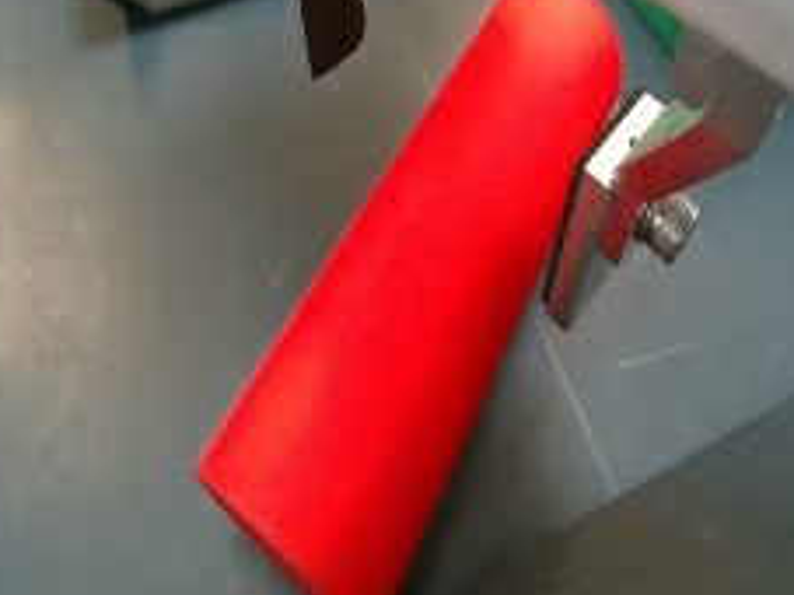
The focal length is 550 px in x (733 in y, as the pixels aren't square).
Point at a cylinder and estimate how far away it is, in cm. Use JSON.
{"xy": [337, 456], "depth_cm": 11.0}
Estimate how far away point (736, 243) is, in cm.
19.1
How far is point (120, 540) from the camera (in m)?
0.148
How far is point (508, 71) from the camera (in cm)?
15.8
